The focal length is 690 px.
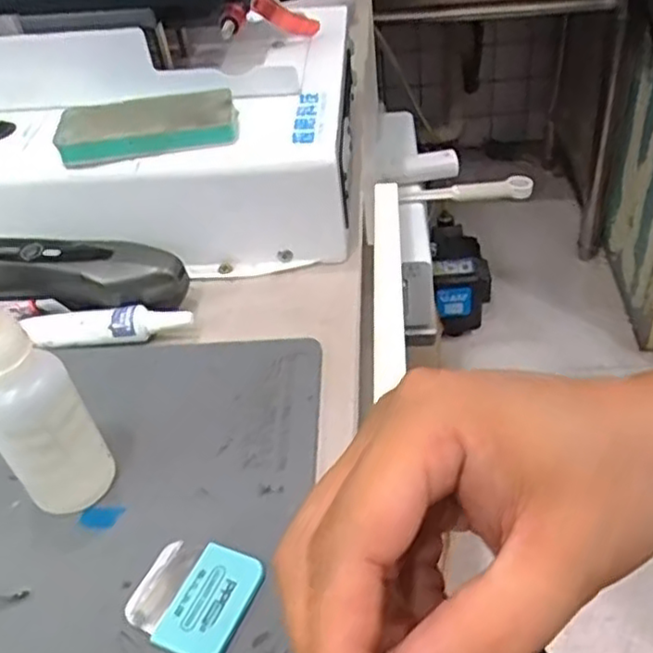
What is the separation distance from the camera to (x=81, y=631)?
25.2cm

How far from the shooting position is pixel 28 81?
0.45 metres

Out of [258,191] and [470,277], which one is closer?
[258,191]

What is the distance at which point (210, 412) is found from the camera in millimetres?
321

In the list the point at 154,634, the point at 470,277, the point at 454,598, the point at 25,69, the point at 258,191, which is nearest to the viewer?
the point at 454,598

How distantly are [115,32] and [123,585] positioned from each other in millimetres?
296

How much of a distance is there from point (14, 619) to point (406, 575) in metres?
0.15

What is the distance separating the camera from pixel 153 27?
1.289ft

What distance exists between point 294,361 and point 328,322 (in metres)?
0.03

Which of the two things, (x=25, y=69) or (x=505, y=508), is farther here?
(x=25, y=69)

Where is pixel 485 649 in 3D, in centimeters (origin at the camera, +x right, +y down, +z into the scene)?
(3.3, 6.8, 14.3)

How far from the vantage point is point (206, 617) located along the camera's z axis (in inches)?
9.73

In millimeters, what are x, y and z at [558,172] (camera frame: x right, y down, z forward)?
(662, -440, 1953)

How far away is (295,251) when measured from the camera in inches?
15.80

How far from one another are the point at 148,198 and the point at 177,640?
0.23 m

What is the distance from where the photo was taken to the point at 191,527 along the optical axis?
278mm

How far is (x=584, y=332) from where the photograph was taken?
1.48 metres

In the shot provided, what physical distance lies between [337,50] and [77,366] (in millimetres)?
265

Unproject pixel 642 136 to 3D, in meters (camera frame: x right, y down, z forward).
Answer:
(0.656, -0.394, 1.408)

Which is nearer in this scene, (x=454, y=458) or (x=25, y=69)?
(x=454, y=458)

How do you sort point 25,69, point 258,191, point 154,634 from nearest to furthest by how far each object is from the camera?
point 154,634 < point 258,191 < point 25,69

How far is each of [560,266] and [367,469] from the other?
1580mm

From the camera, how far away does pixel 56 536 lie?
0.28 metres
